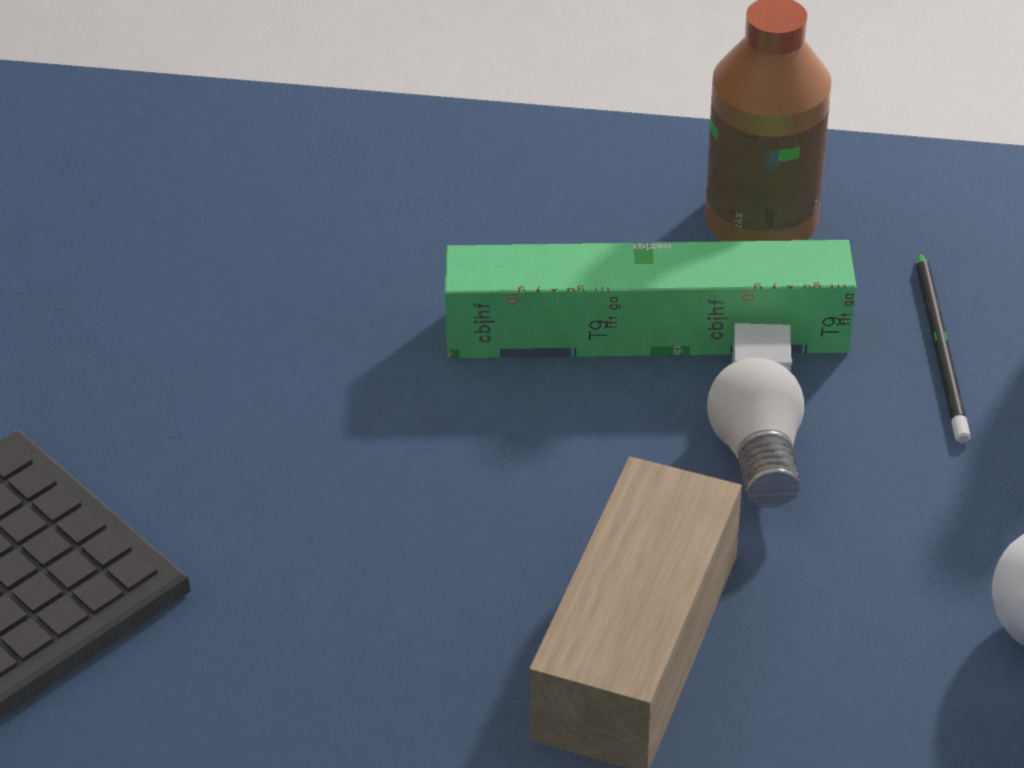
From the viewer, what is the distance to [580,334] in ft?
3.90

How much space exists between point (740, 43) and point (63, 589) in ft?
1.39

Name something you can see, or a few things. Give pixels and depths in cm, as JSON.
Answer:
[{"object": "pen", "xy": [942, 351], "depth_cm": 118.8}, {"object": "bulb", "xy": [760, 426], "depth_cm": 111.2}]

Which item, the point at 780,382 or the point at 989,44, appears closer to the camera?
the point at 780,382

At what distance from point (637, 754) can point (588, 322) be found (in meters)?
0.25

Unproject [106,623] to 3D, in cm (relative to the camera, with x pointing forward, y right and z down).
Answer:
(106.1, -17.7, 10.5)

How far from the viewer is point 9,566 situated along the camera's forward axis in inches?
42.60

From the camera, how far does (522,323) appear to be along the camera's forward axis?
1182 mm

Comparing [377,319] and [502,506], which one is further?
[377,319]

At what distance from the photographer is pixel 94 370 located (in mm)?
1197

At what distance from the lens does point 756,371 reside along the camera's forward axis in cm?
112.4

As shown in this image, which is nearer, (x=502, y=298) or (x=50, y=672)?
(x=50, y=672)

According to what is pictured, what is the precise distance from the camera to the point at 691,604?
102.0cm

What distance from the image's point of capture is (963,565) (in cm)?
109.7

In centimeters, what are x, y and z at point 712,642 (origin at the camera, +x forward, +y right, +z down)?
(106.7, 8.8, 11.4)

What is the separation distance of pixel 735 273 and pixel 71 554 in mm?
343

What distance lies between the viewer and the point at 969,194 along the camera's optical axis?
1.28m

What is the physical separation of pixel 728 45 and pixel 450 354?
128.3 centimetres
